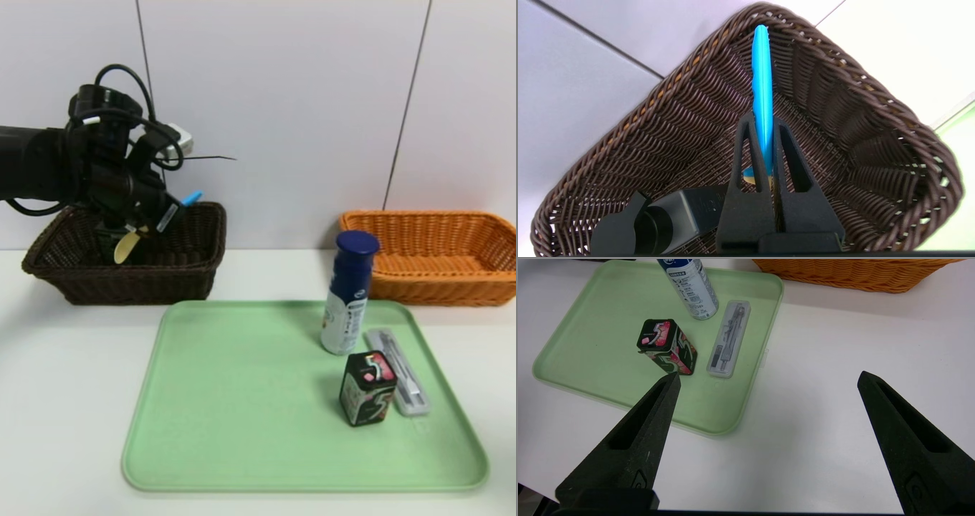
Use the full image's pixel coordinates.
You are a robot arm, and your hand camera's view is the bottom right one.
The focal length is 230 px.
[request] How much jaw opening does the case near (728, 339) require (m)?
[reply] 0.037 meters
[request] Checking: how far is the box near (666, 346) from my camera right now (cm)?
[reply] 26.5 centimeters
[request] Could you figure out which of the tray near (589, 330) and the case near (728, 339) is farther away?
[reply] the tray
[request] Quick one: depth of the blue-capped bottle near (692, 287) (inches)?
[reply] 12.1 inches
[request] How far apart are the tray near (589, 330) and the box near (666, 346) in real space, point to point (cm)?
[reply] 24.5 centimeters
